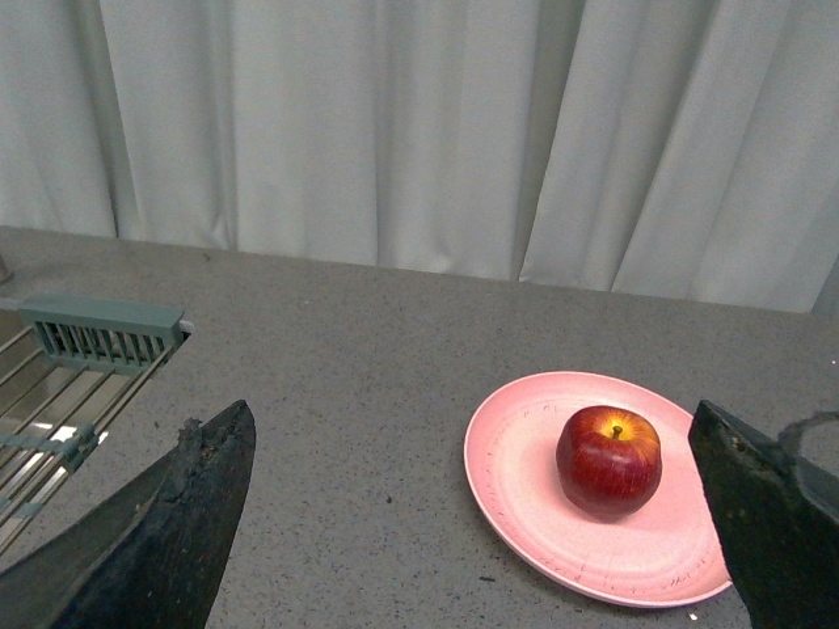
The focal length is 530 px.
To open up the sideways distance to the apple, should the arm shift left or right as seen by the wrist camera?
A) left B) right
A
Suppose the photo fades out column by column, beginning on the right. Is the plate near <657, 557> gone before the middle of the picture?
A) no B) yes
B
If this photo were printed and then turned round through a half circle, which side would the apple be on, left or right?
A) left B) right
A
